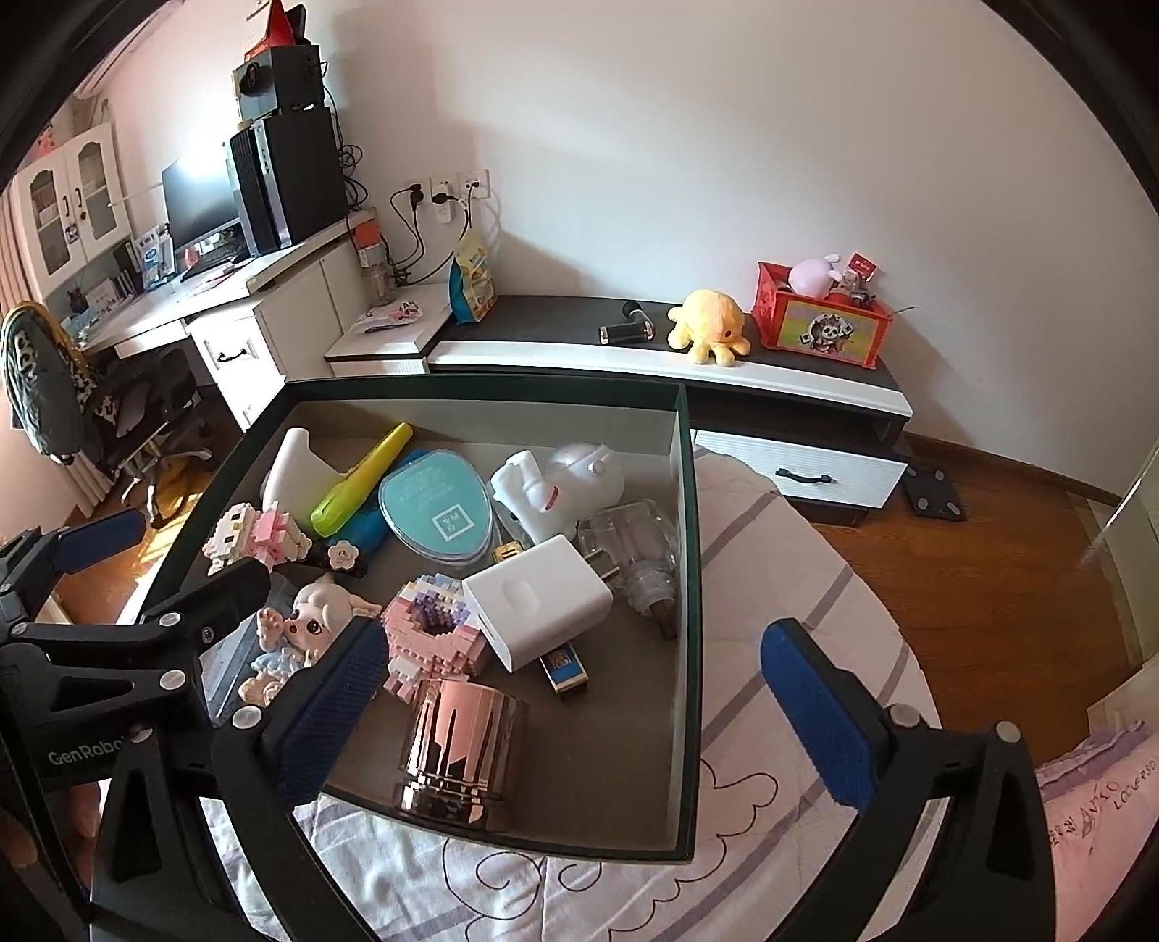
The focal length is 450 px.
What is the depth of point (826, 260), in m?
0.818
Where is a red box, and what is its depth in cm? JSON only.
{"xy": [790, 322], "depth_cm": 88.8}
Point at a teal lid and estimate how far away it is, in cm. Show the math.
Pixel: (432, 501)
Edges: (399, 536), (484, 487)
Size in pixels = sqrt((484 - 399)^2 + (536 - 487)^2) = 98 px
Physical size ≈ 4.8 cm
Distance from the camera = focal length * physical size / size in pixels = 450 * 4.8 / 98 = 22.0 cm
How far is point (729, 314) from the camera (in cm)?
85.0
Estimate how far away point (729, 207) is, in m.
0.887
